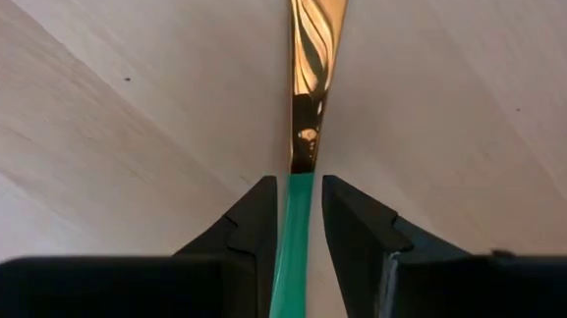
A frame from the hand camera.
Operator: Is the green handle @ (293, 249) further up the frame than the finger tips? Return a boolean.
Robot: false
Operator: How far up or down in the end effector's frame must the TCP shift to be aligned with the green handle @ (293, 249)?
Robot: 3.0 centimeters down
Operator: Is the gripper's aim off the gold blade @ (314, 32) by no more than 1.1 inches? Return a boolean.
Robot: false
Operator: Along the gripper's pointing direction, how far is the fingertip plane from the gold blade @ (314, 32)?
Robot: 1.7 centimeters
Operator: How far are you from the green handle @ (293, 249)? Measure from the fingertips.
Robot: 3.1 centimeters
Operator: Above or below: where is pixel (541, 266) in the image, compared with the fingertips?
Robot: below
